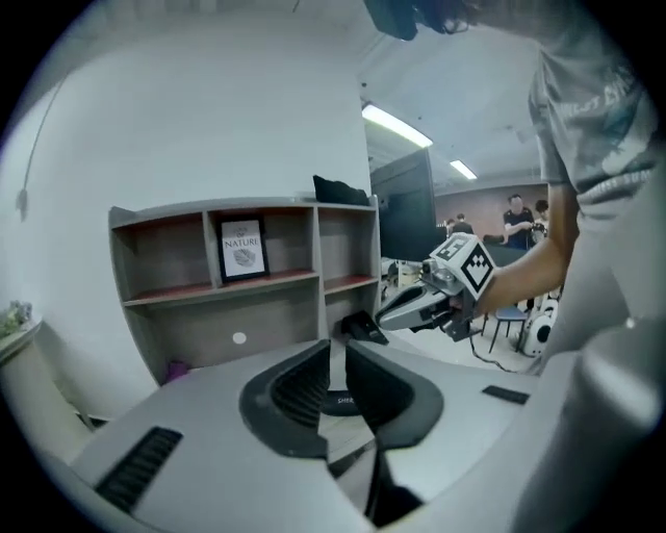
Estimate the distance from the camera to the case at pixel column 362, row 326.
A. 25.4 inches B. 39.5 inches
A
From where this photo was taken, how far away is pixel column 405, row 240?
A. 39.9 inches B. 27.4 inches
A
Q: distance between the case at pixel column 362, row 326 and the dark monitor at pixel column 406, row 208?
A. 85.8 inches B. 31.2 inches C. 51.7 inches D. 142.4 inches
B
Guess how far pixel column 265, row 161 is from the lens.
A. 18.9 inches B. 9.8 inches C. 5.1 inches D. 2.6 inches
A
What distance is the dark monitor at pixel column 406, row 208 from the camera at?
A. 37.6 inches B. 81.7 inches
A
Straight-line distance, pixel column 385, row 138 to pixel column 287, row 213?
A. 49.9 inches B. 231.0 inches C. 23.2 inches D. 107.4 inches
D
